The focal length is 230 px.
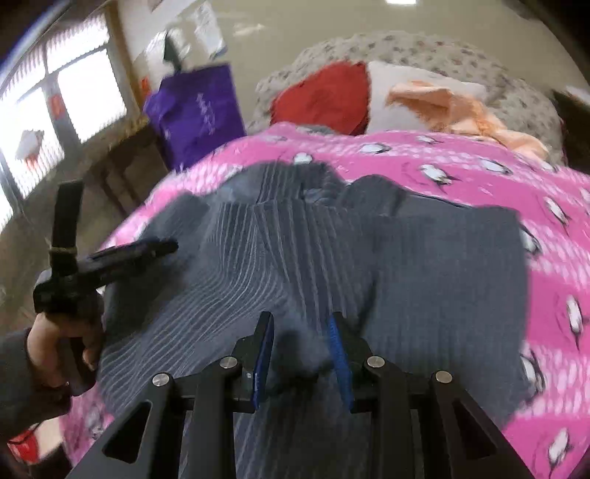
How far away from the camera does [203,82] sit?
1.578ft

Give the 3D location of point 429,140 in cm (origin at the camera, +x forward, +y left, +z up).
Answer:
(30.2, -22.5, 20.6)

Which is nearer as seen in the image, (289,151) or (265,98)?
(289,151)

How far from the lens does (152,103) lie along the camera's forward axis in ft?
1.54

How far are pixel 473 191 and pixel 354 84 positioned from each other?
2.088 feet

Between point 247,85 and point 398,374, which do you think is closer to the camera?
point 398,374

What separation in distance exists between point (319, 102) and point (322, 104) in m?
0.01

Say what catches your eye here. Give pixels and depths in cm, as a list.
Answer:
- orange cloth (461, 111): 35.6 cm
- red heart cushion (325, 96): 62.0 cm
- purple bag (195, 111): 52.5 cm

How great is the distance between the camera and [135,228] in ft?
1.24

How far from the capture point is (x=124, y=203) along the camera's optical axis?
1.86 metres

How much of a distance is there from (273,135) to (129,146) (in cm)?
159.1

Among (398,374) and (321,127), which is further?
(321,127)

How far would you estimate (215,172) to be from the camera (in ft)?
1.14

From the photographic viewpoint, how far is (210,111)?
1.786ft

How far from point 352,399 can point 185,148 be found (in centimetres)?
73.7

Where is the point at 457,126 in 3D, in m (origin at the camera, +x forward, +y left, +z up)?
(0.388, -0.402, 0.336)

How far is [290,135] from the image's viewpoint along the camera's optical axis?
420 mm

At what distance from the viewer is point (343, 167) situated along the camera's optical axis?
0.28 meters
